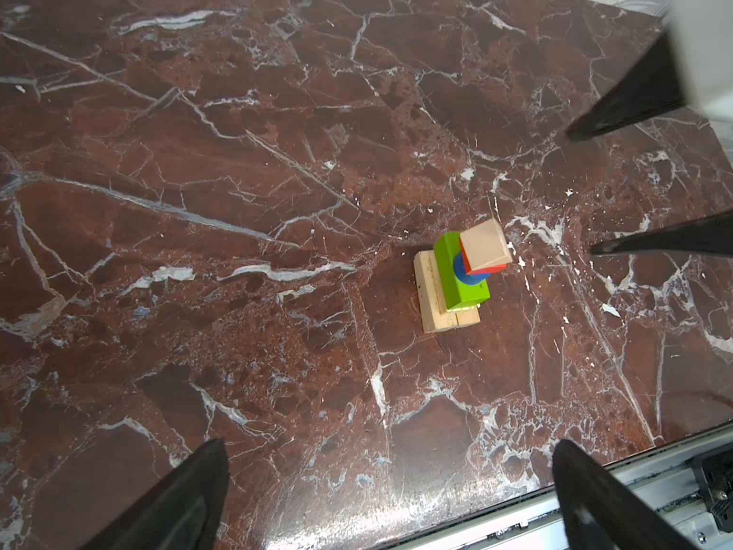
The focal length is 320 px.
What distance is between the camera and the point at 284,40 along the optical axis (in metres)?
0.41

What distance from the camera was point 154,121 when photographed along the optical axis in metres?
0.34

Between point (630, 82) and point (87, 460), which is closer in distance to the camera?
point (630, 82)

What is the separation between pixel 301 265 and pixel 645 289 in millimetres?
455

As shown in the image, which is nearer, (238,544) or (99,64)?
(238,544)

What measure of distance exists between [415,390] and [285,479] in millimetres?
131

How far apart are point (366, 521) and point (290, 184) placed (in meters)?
0.31

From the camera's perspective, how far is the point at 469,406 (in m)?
0.31

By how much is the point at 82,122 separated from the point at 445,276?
1.203ft

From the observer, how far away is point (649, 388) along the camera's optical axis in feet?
1.19

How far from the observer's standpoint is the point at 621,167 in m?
0.47

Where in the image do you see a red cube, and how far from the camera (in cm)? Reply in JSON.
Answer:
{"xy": [493, 270], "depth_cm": 24.8}

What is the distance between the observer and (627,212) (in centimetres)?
44.4

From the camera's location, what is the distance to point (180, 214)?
317 millimetres

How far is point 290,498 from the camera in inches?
10.44

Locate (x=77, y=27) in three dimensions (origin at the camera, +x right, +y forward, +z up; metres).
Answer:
(-0.292, 0.354, 0.235)

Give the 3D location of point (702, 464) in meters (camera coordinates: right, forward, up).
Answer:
(0.384, 0.332, -0.203)

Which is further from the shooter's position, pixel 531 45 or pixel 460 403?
pixel 531 45
